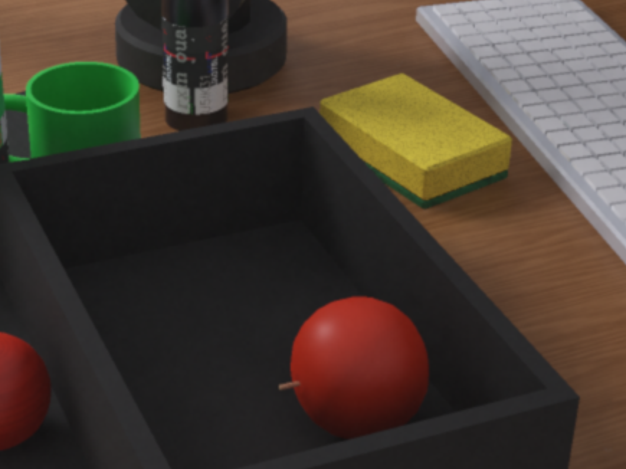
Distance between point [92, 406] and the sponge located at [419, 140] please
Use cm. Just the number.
34.8
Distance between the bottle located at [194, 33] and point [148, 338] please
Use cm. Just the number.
25.2
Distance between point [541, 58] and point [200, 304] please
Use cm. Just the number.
37.9
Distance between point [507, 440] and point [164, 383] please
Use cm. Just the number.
20.5
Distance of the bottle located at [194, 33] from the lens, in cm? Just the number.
101.6
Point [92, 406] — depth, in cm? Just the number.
72.6
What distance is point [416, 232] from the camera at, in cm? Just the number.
81.7
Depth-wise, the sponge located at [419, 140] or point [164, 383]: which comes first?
point [164, 383]
